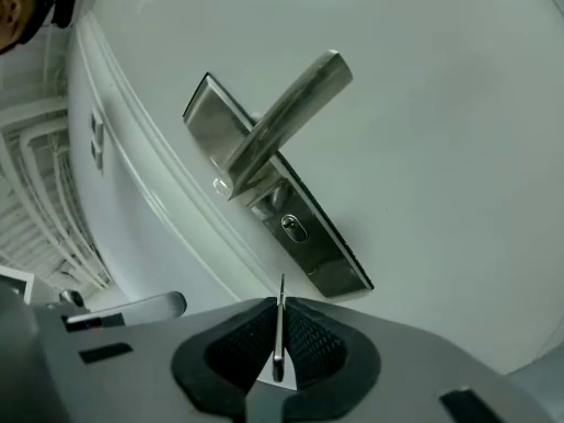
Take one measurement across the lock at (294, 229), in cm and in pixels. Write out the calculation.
Actual size ~ 3.8 cm
Endpoints: (282, 216), (306, 241)
Size in the image = sqrt((306 - 282)**2 + (241 - 216)**2) = 35 px
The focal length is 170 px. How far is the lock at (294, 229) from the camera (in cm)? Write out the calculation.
Distance = focal length * actual size / size in the image = 170 * 3.8 / 35 = 18.5 cm
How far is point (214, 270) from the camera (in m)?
0.28
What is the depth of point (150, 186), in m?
0.25
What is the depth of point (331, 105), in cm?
12.2
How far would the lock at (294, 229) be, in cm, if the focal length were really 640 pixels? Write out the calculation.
Distance = focal length * actual size / size in the image = 640 * 3.8 / 35 = 69.5 cm
